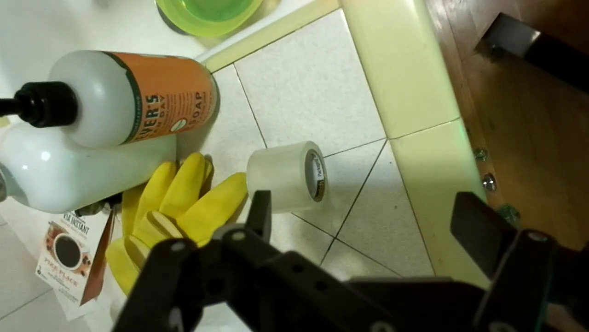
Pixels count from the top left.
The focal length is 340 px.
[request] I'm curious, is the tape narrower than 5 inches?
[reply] Yes.
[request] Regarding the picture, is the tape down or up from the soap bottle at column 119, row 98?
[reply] Down.
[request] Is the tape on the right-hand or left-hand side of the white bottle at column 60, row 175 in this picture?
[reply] Right.
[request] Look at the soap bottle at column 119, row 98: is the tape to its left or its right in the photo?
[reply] Right.
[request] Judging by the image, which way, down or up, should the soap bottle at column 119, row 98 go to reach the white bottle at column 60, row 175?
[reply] Down.
